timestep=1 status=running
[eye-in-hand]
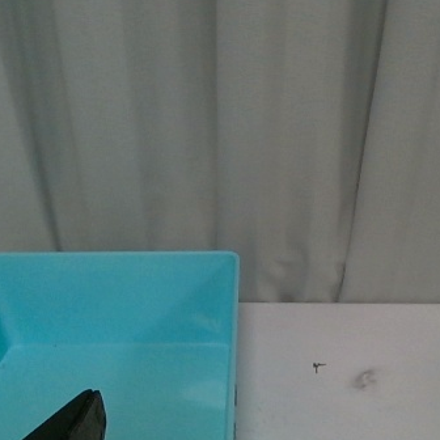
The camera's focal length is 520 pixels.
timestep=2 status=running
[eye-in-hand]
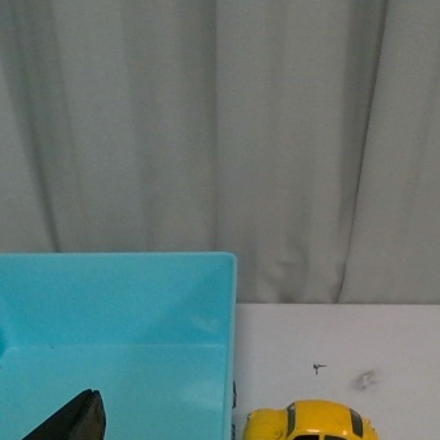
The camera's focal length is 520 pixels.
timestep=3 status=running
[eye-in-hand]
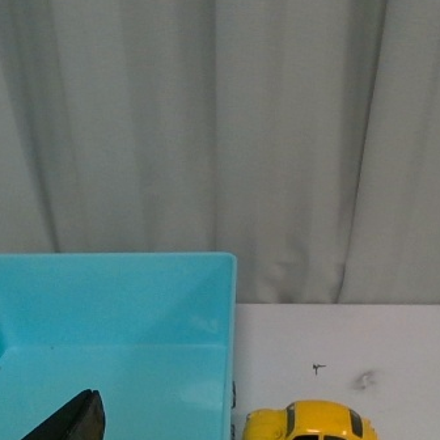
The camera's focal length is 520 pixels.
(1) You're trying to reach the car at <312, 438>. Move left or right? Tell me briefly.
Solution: That's right.
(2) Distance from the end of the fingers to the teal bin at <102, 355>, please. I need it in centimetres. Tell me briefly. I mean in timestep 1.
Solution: It's 43.9 cm.
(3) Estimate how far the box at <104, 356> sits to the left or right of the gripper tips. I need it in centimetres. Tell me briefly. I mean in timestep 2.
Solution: Close to 15.8 cm to the left.
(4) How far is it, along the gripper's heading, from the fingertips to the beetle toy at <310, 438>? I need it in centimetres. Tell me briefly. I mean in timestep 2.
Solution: That'd be 19.7 cm.
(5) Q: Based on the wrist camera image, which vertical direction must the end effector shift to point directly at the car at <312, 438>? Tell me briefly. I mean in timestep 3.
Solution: Down, toward the car at <312, 438>.
